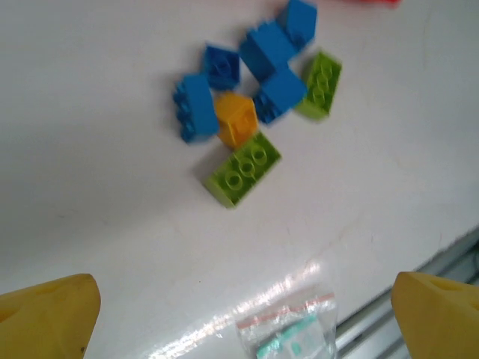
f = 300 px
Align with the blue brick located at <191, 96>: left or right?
The blue brick located at <191, 96>? left.

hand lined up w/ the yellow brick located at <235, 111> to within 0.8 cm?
No

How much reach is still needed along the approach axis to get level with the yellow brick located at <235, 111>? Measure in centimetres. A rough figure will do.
17 cm or so.

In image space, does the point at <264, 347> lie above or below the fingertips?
The point at <264, 347> appears below the fingertips in the 2D image.

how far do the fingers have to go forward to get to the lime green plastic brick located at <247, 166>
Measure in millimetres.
Estimated 156 mm.

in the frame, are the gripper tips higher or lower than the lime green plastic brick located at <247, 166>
The gripper tips are lower in the frame.

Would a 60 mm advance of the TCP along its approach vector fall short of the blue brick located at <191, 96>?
Yes

